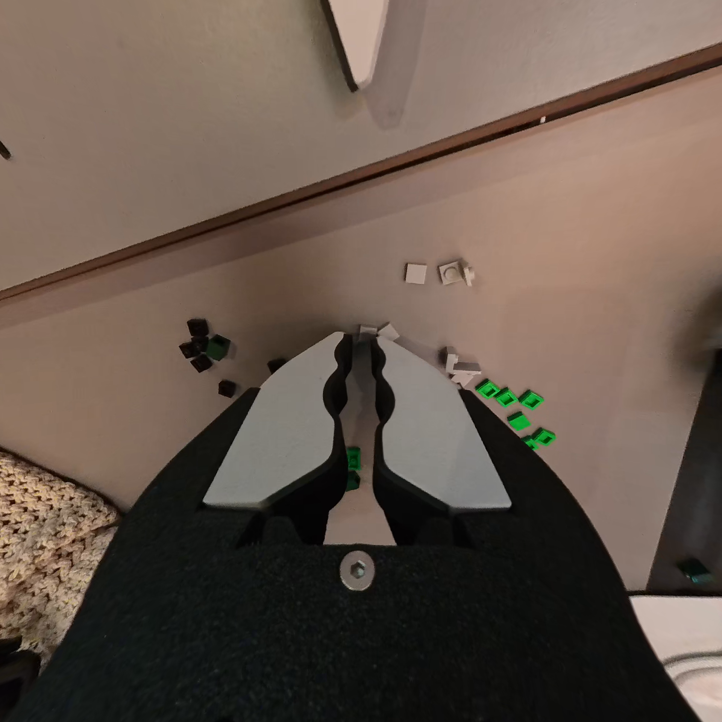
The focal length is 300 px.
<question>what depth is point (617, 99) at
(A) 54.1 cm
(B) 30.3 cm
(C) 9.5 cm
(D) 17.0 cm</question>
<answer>C</answer>
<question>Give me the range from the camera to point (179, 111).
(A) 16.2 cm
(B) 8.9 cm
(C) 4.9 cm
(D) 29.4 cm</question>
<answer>B</answer>
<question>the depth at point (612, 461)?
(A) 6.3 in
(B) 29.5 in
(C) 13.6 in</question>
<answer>A</answer>
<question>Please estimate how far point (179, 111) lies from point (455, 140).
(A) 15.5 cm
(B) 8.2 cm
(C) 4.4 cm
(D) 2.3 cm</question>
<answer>B</answer>
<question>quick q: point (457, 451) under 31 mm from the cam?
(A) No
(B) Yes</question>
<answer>A</answer>
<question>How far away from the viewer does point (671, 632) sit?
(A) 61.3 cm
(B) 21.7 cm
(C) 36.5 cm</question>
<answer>B</answer>
